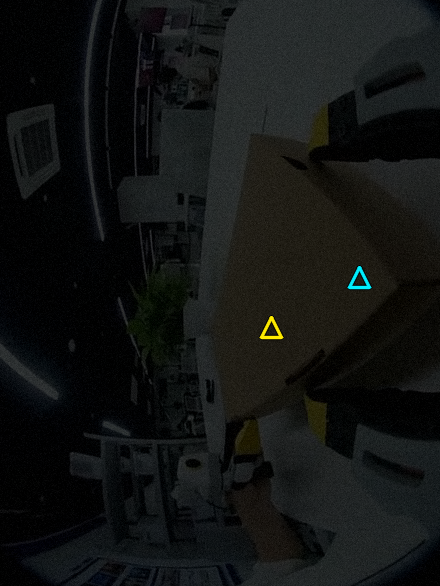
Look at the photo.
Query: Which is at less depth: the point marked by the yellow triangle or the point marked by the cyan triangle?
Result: the point marked by the cyan triangle
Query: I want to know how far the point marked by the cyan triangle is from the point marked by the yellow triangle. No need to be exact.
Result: roughly 7 centimetres
